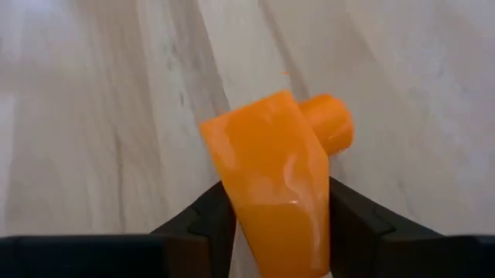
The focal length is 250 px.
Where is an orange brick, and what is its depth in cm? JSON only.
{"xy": [270, 185], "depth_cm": 8.2}
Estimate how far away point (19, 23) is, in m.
0.20
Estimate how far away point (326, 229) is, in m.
0.08
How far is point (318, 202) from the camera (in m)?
0.08
